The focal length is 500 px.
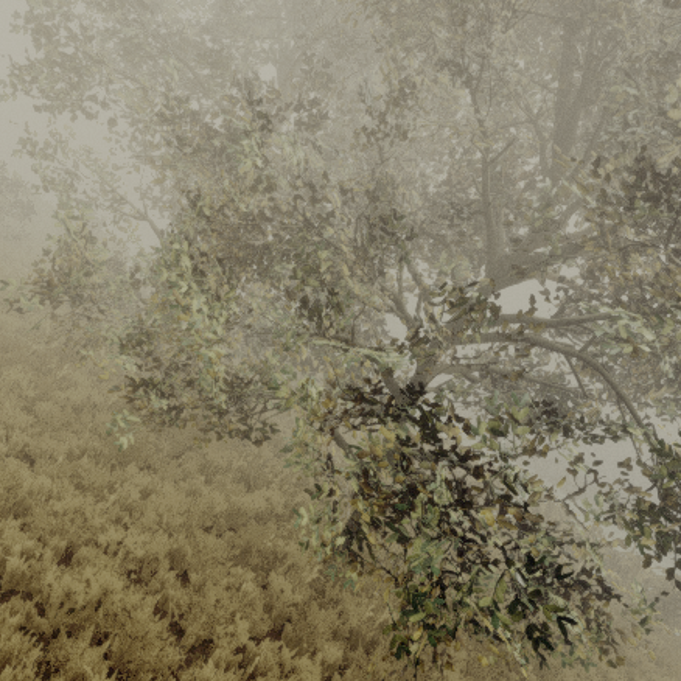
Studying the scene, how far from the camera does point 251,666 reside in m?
5.75

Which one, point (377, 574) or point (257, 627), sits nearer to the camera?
point (377, 574)

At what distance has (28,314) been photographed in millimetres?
11848

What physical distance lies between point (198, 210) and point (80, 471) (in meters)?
4.08

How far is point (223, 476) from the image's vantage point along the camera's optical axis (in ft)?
29.8

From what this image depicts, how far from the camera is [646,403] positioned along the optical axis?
320 inches

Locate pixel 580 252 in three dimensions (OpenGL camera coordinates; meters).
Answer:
(3.47, 1.29, -7.38)

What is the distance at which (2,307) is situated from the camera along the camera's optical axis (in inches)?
447

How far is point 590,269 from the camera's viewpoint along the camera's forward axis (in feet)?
23.3

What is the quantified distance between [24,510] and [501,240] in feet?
26.8

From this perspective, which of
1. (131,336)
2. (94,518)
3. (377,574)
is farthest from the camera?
(131,336)

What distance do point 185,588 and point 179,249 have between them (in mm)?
4127

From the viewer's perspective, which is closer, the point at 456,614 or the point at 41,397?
the point at 456,614

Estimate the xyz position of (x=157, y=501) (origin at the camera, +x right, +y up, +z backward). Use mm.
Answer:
(-2601, -2269, -6989)

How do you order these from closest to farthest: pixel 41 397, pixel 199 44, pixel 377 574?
pixel 377 574, pixel 41 397, pixel 199 44

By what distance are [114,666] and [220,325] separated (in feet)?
11.7

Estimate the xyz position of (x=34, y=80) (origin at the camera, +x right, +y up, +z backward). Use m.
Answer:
(-6.57, 5.60, -10.21)

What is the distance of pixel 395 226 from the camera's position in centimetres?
605

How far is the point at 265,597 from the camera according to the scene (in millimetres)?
6836

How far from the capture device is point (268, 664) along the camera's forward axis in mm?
5618

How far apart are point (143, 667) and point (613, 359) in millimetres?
7078

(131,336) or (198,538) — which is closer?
(198,538)

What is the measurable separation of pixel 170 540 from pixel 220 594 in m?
1.22
